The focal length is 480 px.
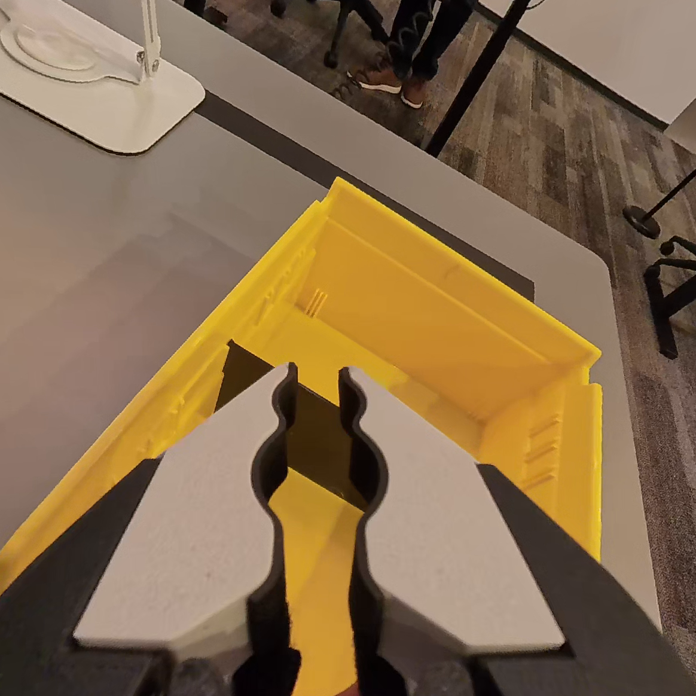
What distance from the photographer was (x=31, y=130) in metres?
0.39

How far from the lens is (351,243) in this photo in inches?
13.56

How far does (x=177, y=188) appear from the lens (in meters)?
0.42

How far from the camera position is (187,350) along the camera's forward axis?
20.0 cm

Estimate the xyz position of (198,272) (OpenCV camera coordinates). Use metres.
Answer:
(-0.116, -0.053, 0.371)

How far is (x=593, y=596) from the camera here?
0.07m

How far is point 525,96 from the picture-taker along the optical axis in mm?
3478

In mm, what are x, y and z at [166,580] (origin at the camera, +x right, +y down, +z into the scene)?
(-27, 35, 65)

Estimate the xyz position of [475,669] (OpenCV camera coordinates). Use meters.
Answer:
(0.016, 0.042, 0.057)

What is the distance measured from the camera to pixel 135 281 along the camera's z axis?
342 mm

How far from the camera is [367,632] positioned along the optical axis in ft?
0.23

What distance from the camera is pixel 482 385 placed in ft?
1.24
